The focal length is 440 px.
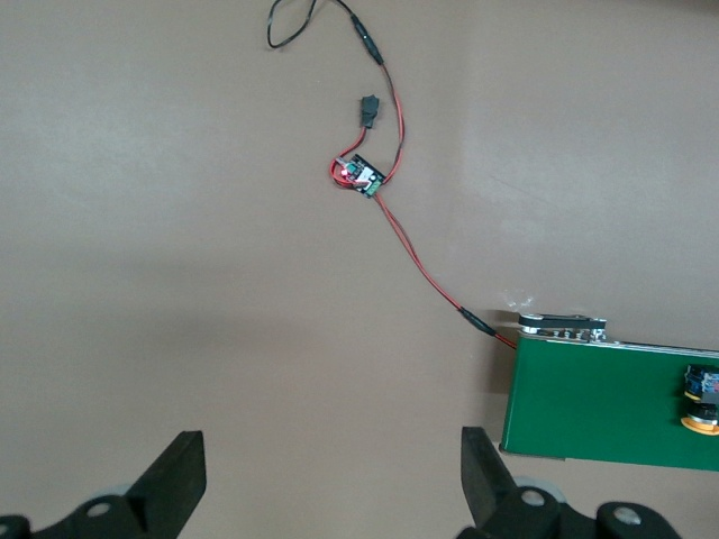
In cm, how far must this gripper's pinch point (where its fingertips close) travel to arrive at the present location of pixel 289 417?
47.1

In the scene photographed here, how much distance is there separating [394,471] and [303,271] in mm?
313

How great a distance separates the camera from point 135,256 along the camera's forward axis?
572mm

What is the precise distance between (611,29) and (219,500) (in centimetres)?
82.1

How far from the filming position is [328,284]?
1.908 ft

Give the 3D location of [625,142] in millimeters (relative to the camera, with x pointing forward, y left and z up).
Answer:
(560, -340, 172)

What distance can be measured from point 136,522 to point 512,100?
0.585 metres

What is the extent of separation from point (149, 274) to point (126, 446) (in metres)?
0.249

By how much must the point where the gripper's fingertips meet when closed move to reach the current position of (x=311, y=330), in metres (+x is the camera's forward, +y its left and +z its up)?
(0.426, 0.059, -0.014)

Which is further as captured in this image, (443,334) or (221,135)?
(443,334)

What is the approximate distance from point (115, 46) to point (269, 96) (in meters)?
0.198

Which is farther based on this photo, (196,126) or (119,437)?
(119,437)

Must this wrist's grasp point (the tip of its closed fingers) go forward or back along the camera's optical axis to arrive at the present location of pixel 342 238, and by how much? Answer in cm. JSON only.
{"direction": "forward", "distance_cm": 40.9}

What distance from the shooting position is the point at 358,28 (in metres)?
0.534

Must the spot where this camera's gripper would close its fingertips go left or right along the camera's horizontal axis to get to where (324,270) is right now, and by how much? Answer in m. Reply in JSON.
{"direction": "left", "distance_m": 0.041}

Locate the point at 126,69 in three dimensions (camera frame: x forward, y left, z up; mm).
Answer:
(540, 296, 257)

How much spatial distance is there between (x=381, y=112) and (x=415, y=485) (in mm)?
516

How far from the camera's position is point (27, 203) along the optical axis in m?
0.559

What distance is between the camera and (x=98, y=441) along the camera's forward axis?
1.985 feet

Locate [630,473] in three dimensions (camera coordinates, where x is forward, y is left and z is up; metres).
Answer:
(0.623, -0.387, -0.288)

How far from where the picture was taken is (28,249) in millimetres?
567

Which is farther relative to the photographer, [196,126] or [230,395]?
[230,395]

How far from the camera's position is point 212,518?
0.623 m

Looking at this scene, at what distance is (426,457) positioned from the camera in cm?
61.7

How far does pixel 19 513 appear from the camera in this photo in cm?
61.4
